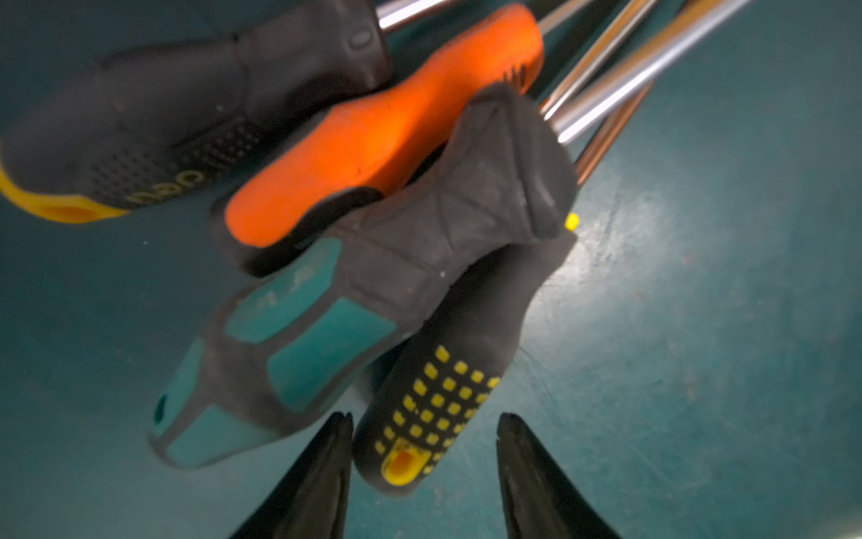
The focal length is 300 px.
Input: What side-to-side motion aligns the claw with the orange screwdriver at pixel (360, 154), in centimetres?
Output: Left 1.3 centimetres
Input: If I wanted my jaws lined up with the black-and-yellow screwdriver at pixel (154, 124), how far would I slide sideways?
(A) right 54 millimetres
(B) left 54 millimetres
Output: (B)
